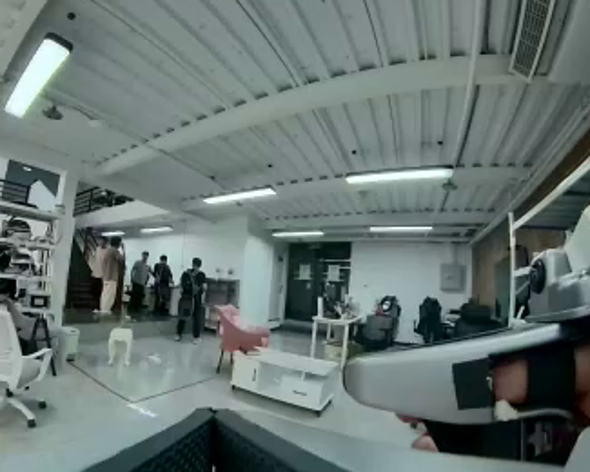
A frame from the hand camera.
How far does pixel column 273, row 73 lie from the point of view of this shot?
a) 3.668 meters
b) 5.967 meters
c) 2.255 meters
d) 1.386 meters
c)
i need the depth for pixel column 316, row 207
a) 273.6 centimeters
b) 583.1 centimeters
b)
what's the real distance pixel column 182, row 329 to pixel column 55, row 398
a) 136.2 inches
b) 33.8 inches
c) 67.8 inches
a)
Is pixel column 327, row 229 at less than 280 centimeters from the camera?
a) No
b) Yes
a)
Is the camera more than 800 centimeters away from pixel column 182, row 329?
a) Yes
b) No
b)
